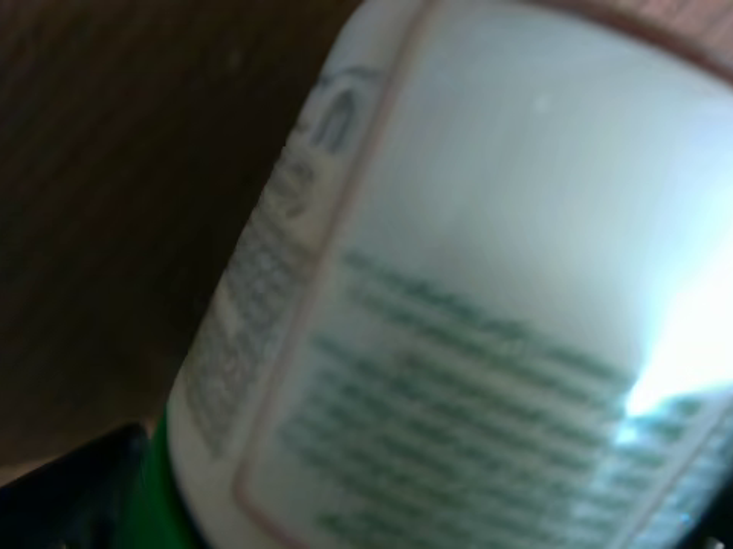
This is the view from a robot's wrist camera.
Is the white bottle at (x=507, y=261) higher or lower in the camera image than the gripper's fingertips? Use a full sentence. In the camera image, the white bottle at (x=507, y=261) appears higher than the gripper's fingertips.
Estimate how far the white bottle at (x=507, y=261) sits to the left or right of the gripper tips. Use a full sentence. The left-right offset of the white bottle at (x=507, y=261) with respect to the end effector is 1.4 centimetres to the right.
